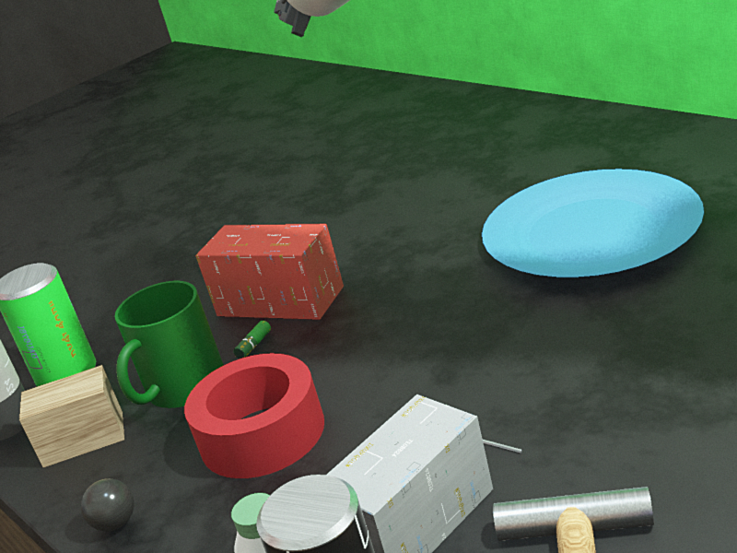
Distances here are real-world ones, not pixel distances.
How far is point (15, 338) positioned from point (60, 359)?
0.163ft

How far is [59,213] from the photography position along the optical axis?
1.494m

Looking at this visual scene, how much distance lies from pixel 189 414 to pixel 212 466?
0.050 metres

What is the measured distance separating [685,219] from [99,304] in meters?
0.669

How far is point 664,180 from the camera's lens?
3.723ft

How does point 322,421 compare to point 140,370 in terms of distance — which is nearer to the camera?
point 322,421

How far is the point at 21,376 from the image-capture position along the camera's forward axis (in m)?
1.114

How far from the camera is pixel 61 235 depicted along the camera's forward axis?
4.667ft

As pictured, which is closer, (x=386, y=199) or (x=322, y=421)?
(x=322, y=421)

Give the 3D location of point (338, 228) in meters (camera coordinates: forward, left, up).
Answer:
(1.249, 0.036, 0.059)

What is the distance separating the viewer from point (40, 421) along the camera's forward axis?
938 millimetres

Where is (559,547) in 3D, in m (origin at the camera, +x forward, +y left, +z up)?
(0.708, -0.131, -0.186)

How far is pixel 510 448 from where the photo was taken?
831 millimetres

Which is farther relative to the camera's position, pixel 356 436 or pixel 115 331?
pixel 115 331

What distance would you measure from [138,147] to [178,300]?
2.311 feet

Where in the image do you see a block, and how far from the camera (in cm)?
(72, 416), 94.3 cm

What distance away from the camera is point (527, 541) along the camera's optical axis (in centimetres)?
74.5

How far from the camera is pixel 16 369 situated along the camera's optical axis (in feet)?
3.708
